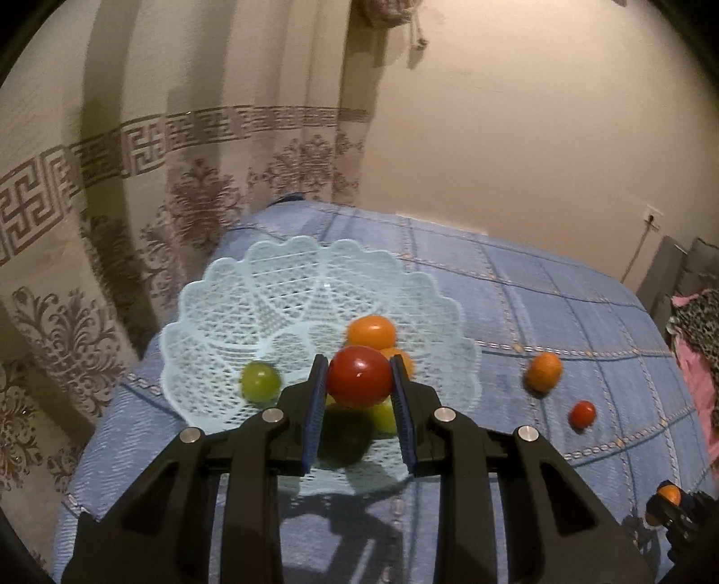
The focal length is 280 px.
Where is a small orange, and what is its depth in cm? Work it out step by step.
Pixel: (373, 331)
Endpoints: (348, 326), (396, 336)
Apparent span = √((396 − 348)² + (336 − 326)²) = 49 px
Physical span ≈ 3.8 cm
Depth = focal length × physical span ÷ apparent span = 280 × 3.8 ÷ 49 = 21.7 cm
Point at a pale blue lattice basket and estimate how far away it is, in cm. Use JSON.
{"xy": [283, 305], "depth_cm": 24.6}
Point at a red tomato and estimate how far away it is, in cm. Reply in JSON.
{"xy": [358, 373], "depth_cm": 10.4}
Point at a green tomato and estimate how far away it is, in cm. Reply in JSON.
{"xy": [260, 382], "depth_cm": 17.1}
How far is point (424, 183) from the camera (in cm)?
102.7
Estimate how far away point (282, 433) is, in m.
0.071
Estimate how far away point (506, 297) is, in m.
0.324
